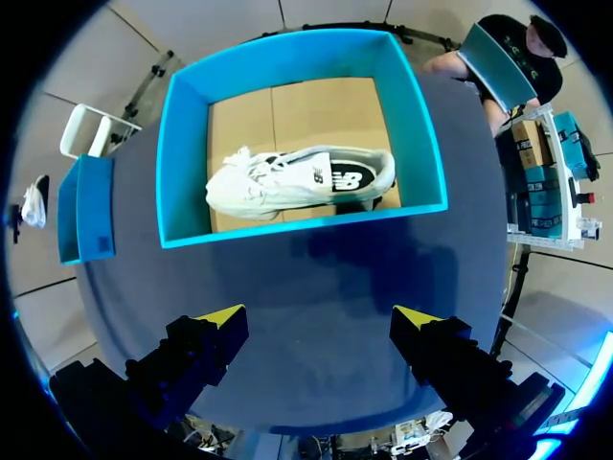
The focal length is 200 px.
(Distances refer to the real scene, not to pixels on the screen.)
[request] Pixel (233, 135) is how far from pixel (478, 190)?
[reply] My estimate is 52.6 cm.
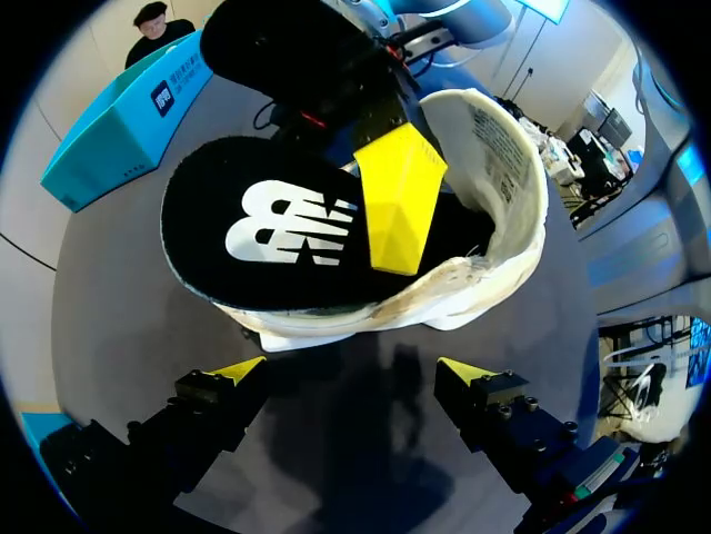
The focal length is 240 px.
[request] Pixel (481, 388) is how far from pixel (312, 441)?
[reply] My estimate is 15.9 cm.
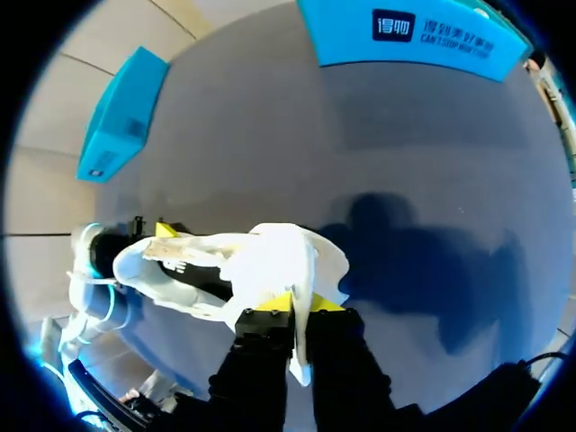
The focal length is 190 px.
[request] Pixel (372, 257) is how far from pixel (262, 73)?
[reply] My estimate is 30.6 cm.
